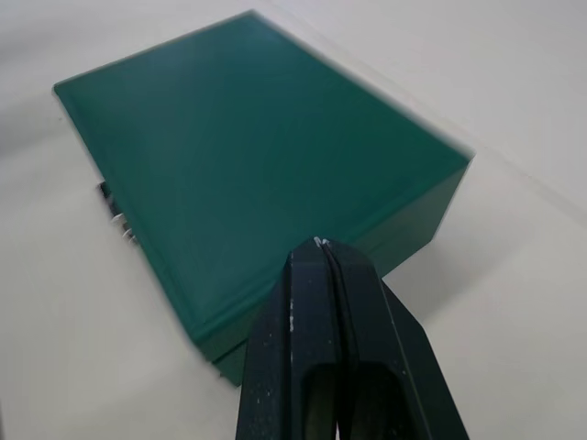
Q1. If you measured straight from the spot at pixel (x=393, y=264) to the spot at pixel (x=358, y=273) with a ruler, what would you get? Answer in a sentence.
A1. The real-world distance between the spot at pixel (x=393, y=264) and the spot at pixel (x=358, y=273) is approximately 12.5 centimeters.

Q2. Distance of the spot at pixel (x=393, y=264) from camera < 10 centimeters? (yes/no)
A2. No

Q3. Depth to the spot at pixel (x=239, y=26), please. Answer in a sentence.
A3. The range from the camera to the spot at pixel (x=239, y=26) is 24.2 centimeters.

